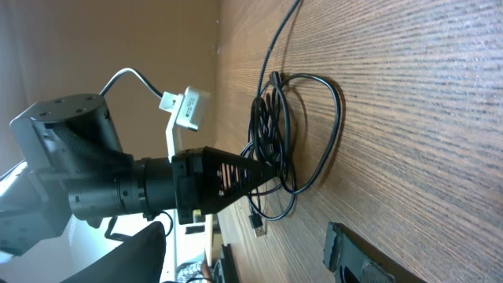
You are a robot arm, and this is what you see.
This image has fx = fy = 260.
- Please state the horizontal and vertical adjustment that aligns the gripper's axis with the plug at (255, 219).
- 0.7 centimeters right and 15.5 centimeters down
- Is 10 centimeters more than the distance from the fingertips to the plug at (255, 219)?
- No
